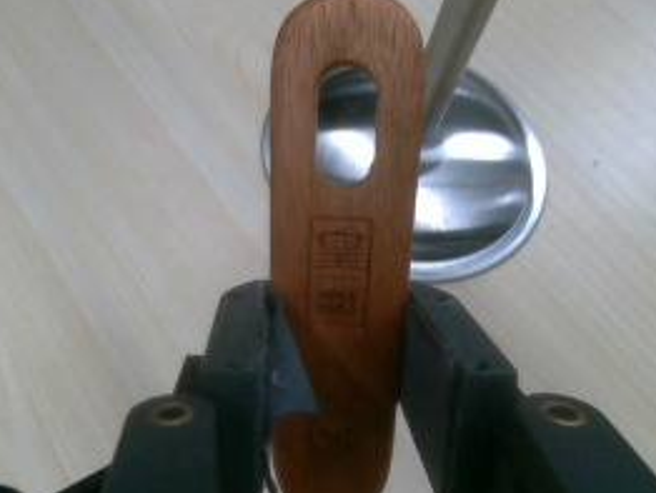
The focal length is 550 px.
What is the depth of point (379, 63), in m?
0.085
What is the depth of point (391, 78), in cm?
8.5
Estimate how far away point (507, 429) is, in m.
0.072
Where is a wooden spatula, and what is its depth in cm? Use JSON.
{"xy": [339, 223], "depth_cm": 8.9}
